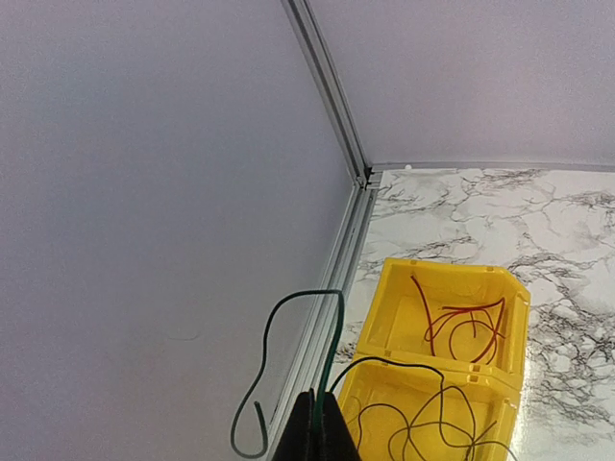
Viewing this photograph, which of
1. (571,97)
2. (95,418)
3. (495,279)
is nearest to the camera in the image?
(95,418)

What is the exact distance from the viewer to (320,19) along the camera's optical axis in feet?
1.421

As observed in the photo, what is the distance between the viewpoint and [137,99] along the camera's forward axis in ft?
0.760

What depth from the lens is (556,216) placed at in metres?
0.397

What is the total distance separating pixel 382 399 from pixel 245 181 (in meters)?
0.298

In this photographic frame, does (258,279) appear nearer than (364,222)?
Yes

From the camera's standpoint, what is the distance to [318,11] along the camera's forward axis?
0.422m

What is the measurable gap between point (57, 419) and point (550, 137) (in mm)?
728

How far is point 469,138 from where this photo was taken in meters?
0.512

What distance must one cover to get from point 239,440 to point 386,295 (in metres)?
0.260

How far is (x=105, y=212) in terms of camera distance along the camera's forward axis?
21.5 centimetres

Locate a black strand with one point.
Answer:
[413, 365]

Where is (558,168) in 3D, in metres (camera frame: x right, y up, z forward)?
(0.427, 0.119, 0.445)

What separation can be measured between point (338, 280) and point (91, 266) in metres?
0.367

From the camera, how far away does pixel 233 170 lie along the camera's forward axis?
0.346 metres

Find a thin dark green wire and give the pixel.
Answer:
(287, 297)

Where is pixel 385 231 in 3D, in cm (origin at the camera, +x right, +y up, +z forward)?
(11.4, 0.8, 50.2)

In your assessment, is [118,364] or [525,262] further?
[525,262]

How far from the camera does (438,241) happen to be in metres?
0.454
